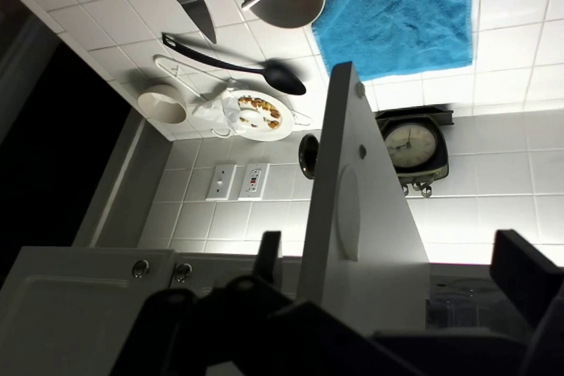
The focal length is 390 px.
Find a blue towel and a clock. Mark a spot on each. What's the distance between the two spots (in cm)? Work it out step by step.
Blue towel: at (399, 36), depth ≈ 78.6 cm
Clock: at (411, 143), depth ≈ 93.8 cm
Offset in the image plane ≈ 20.4 cm
Depth offset = 93.8 − 78.6 = 15.2 cm
Total distance = √(offset in the image plane² + depth offset²) = √(20.4² + 15.2²) = 25.4 cm
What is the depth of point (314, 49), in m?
0.848
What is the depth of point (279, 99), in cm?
100.8
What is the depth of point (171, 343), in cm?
9.1
